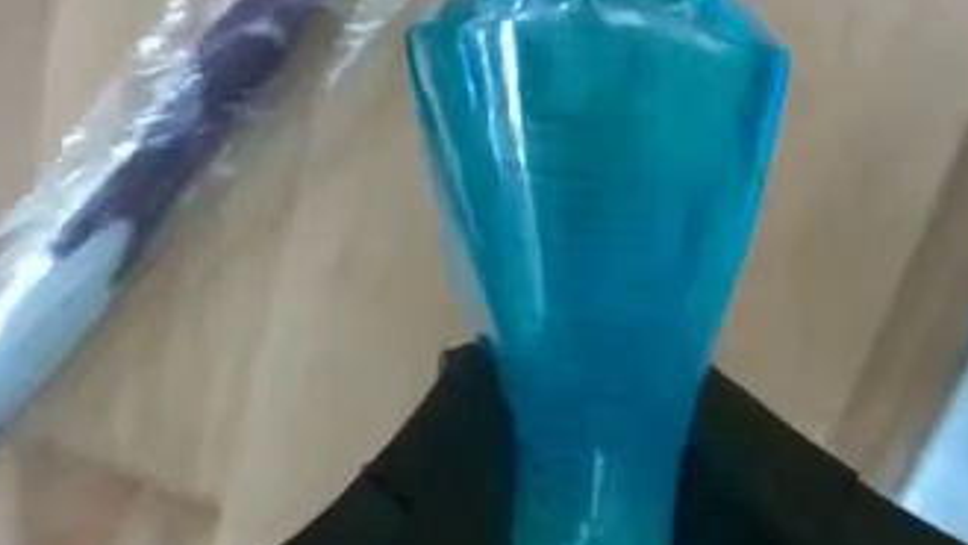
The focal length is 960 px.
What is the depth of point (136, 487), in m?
0.16
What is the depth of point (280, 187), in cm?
14.2
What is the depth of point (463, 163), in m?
0.09
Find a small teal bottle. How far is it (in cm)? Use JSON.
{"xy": [598, 75], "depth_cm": 7.9}
